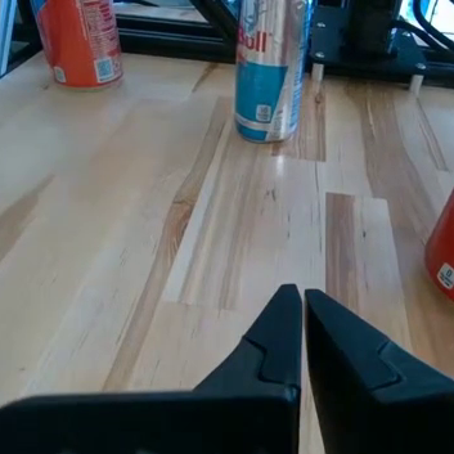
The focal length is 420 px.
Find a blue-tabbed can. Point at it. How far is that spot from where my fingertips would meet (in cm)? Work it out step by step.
Where the fingertips would meet: at (311, 303), depth ≈ 10.9 cm
Blue-tabbed can: at (273, 25), depth ≈ 28.1 cm
Ahead = object depth - fingertip depth = 28.1 - 10.9 = 17.2 cm
Right of the fingertips ≈ -0.9 cm
Down from the fingertips ≈ -15.9 cm
Total distance = √(ahead² + right² + down²) = √(17.2² + (-0.9)² + (-15.9)²) = 23.4 cm
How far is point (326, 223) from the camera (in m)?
0.277
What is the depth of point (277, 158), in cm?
32.9
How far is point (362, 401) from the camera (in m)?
0.061
